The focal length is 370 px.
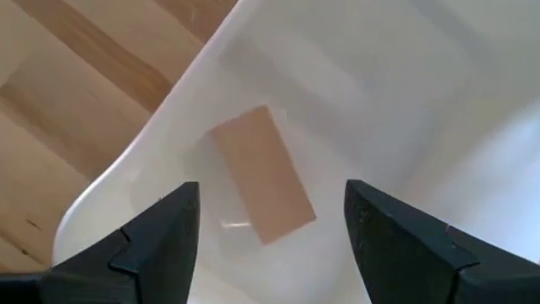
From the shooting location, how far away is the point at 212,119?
0.185 m

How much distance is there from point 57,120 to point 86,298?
0.155 meters

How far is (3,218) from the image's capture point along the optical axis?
0.552ft

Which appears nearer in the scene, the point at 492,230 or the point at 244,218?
the point at 492,230

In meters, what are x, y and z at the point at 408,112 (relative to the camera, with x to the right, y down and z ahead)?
(0.076, -0.022, 0.210)

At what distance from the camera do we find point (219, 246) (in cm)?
19.2

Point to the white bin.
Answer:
(417, 74)

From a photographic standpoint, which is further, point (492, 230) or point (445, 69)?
point (445, 69)

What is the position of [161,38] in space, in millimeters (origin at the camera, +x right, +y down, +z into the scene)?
(-55, -57, 179)

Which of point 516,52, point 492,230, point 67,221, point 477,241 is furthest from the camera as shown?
point 516,52

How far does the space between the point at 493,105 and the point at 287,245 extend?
0.129m

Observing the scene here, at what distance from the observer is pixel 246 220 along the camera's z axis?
0.634 ft

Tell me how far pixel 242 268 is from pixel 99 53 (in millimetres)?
131

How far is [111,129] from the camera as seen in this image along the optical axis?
0.177 meters

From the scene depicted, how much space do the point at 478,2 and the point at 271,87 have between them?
108 mm

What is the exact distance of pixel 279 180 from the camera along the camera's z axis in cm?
19.2

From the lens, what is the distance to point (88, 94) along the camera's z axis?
0.173 m

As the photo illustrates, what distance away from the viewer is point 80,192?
6.93 inches
